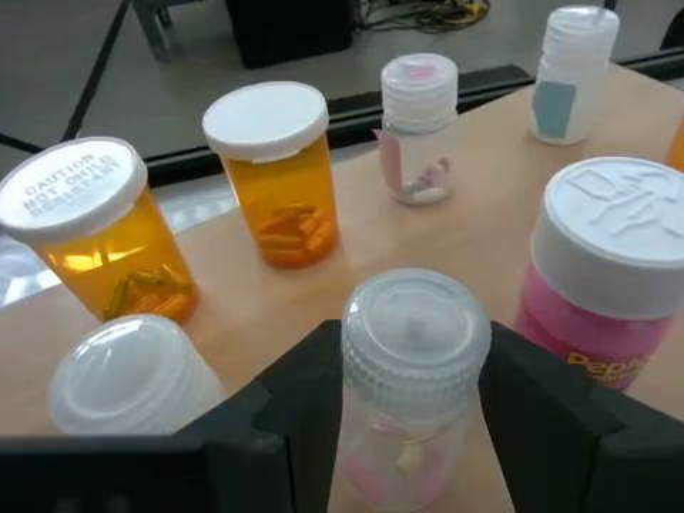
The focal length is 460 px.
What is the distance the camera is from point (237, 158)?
160 mm

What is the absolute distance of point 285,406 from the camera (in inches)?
2.57

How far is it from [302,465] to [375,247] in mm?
150

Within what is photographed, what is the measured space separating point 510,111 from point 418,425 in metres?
0.24

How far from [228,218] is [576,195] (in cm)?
17.1

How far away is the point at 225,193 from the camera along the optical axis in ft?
1.08

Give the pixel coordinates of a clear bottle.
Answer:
(411, 355)

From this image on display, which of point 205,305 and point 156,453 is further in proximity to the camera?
point 205,305

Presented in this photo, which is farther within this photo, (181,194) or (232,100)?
(181,194)

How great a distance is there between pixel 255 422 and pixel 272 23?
2.55m

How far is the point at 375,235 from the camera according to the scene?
0.704 ft

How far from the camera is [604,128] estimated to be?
25.6 centimetres

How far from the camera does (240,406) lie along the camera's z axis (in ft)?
0.21

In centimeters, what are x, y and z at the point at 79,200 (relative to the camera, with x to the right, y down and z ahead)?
(-7.8, -1.7, 14.1)

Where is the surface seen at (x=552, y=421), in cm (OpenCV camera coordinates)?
(3.2, 2.5, 6.8)

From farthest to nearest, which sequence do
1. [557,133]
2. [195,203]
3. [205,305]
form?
[195,203] → [557,133] → [205,305]

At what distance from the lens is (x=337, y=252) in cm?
20.9

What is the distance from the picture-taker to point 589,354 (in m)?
0.11
